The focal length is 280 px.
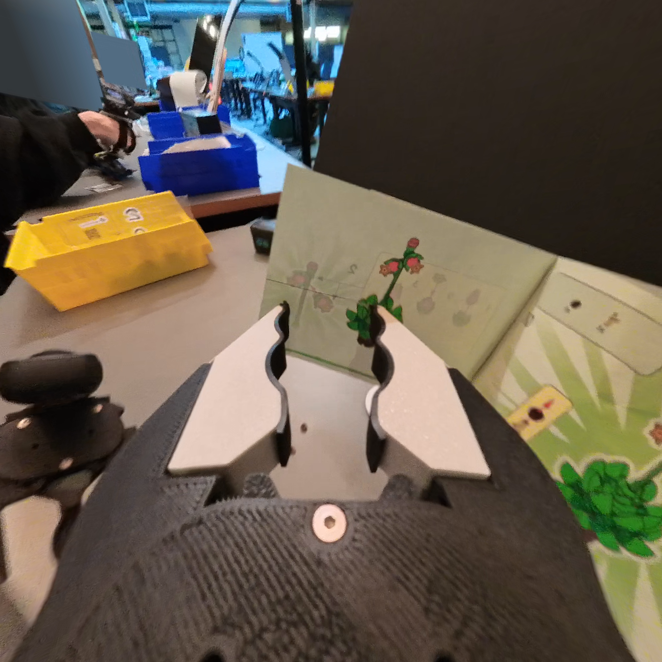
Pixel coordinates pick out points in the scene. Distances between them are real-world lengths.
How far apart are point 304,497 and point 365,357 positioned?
0.611ft

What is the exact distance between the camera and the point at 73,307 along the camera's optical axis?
19.99 inches

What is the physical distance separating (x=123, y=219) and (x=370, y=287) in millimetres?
504

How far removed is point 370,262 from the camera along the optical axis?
0.154 meters

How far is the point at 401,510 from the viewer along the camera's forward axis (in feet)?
0.169

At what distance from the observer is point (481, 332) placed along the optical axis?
0.157 m

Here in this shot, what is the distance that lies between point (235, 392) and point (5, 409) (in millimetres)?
480

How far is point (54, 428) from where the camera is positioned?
20.9cm

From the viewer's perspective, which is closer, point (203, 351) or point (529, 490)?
point (529, 490)

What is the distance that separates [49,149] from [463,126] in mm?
1002

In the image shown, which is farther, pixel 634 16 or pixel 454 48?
pixel 454 48

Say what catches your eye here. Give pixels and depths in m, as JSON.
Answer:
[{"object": "open instruction booklet", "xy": [447, 287], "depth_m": 0.155}, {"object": "yellow bin", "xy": [107, 250], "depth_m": 0.476}]

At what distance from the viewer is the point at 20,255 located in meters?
0.463

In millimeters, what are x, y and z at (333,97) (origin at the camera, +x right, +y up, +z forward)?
(2, 196, 232)

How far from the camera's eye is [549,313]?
0.131 meters

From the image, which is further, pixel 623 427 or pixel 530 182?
pixel 530 182

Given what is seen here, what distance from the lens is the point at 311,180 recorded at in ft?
0.459

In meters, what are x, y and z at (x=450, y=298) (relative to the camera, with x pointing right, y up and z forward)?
(0.067, 0.019, 0.157)
